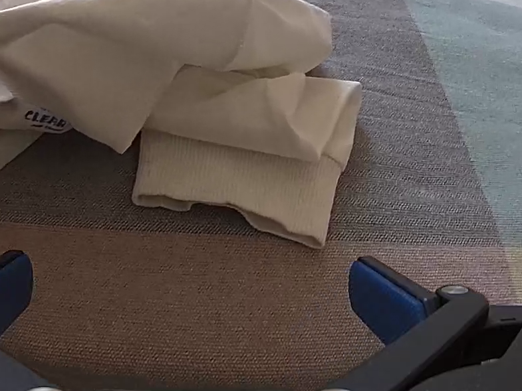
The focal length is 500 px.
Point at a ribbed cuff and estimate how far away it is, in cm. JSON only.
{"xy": [284, 195], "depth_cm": 20.0}
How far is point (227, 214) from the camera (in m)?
0.204
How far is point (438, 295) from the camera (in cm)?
9.1
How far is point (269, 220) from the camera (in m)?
0.194
